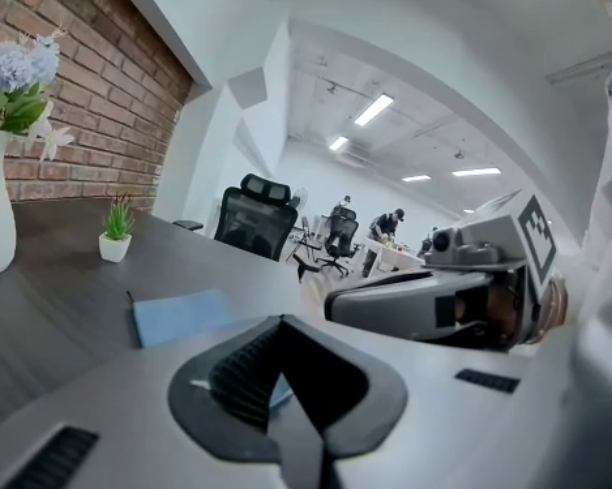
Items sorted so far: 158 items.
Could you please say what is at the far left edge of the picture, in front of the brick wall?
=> A white vase of flowers.
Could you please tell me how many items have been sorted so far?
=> So far, 158 items have been sorted.
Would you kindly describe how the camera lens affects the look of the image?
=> The image has a strong wide-angle distortion that makes straight edges look curved.
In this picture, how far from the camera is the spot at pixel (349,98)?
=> 2.95 m
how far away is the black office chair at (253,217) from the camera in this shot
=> 1.23 m
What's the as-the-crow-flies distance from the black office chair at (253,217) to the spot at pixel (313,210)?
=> 3.51 m
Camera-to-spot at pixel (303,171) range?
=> 4.47 m
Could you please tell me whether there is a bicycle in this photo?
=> No, there is no bicycle to be seen in the photo.
